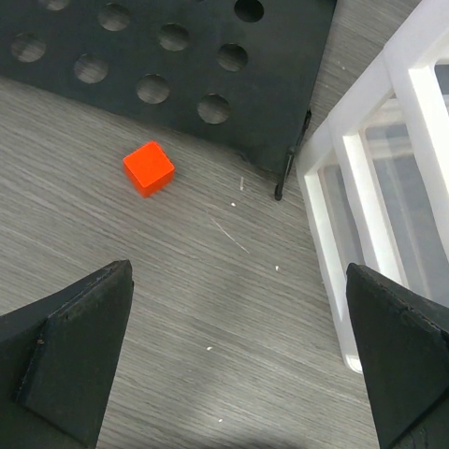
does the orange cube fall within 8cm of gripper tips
no
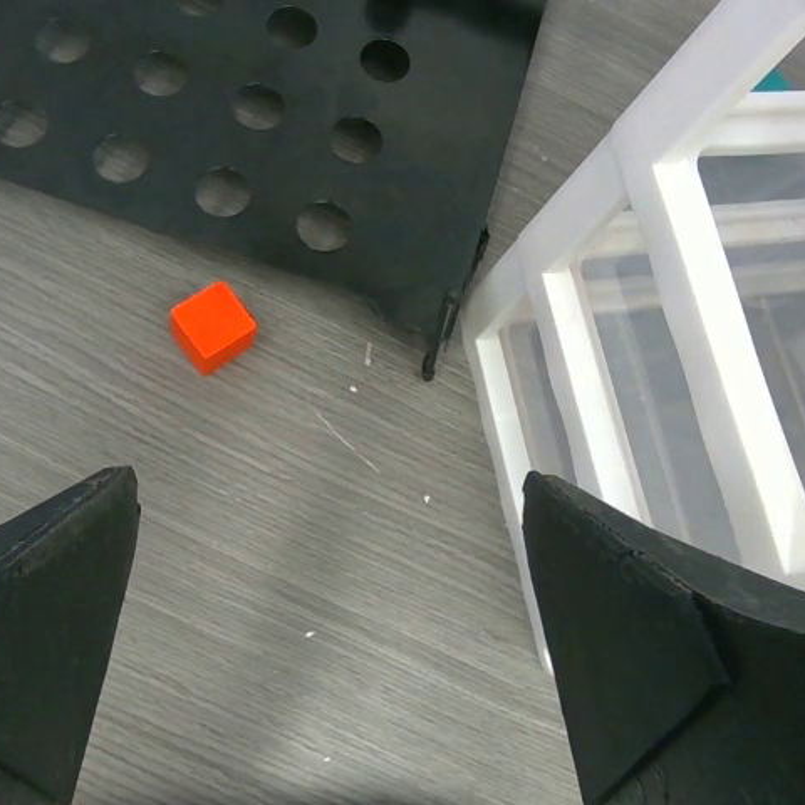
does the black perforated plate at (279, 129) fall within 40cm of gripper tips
yes
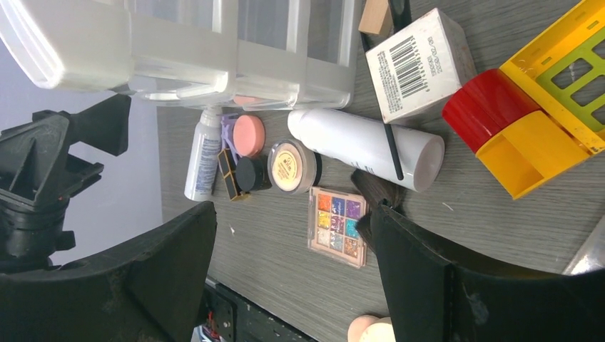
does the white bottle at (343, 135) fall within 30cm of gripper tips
yes
